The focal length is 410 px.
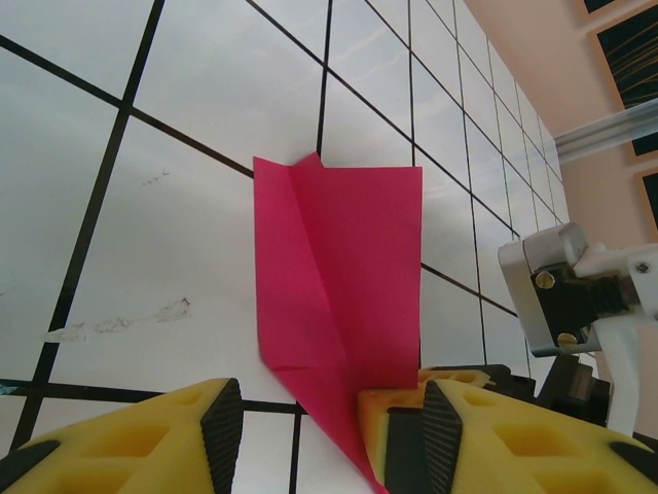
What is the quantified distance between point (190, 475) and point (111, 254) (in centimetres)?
9.3

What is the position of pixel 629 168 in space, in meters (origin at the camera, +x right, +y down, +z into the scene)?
(0.538, -0.144, 0.715)

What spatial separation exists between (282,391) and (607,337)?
0.124 meters

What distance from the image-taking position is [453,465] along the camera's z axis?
0.246ft

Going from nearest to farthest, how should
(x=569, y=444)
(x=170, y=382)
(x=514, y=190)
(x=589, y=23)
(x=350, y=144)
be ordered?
(x=569, y=444), (x=170, y=382), (x=350, y=144), (x=514, y=190), (x=589, y=23)

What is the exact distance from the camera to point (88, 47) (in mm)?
146

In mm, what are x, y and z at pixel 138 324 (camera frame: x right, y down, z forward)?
(-64, 25, 137)

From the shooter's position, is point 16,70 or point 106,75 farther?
point 106,75

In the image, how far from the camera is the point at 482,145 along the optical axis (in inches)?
17.49

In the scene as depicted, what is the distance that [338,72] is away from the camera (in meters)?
0.264

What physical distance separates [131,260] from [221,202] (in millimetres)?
47

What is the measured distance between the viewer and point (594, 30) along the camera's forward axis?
1.888 ft

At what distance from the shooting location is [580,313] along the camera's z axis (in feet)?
0.438

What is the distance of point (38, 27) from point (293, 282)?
0.440ft

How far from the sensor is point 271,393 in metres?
0.170

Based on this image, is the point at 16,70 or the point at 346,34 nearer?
the point at 16,70

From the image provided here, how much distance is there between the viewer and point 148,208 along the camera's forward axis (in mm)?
149

